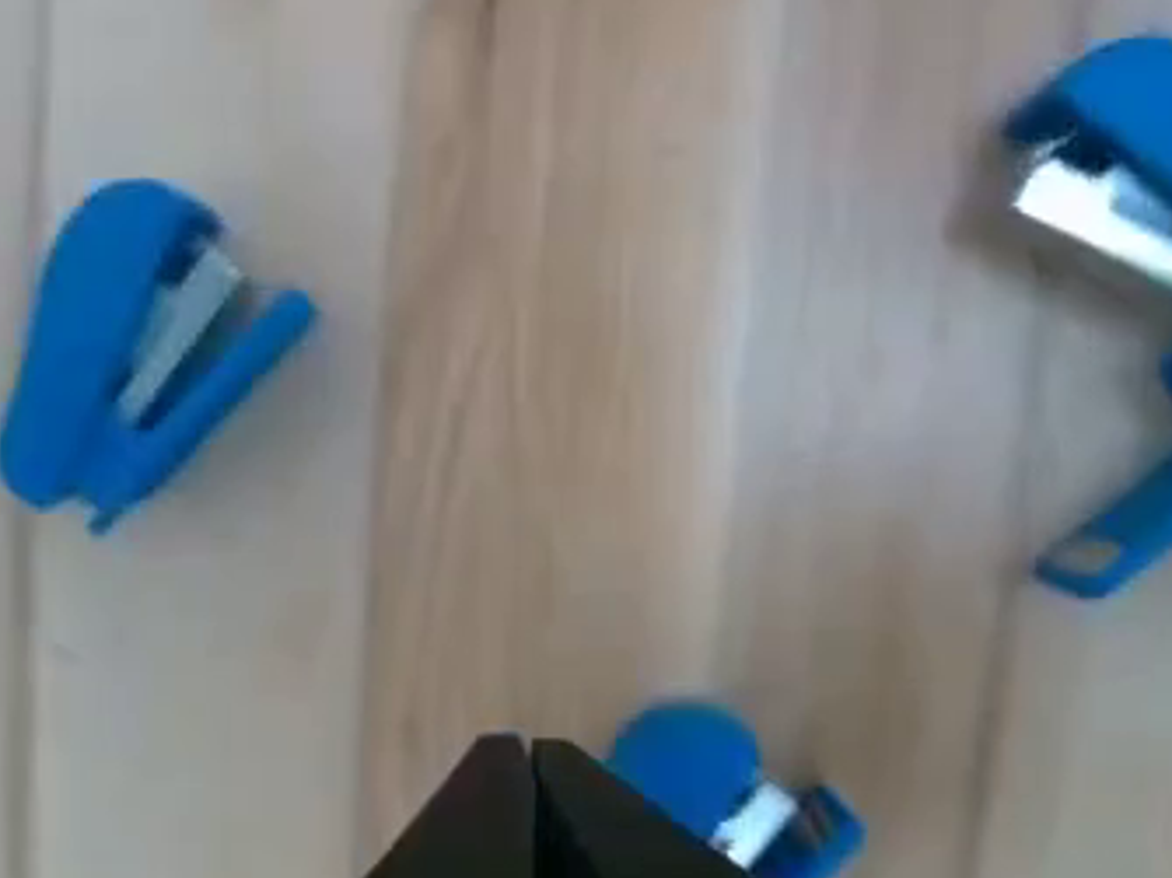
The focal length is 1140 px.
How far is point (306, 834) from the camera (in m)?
0.15
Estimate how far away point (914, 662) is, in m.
0.14
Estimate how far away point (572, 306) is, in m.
0.14
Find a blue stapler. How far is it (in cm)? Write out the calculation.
Pixel: (145, 358)
Edge pixels: (1, 468), (215, 246)
Size in the image = sqrt((215 - 1)^2 + (468 - 246)^2) = 308 px
Physical size: about 3.5 cm
Distance = focal length * physical size / size in the image = 1140 * 3.5 / 308 = 13.0 cm
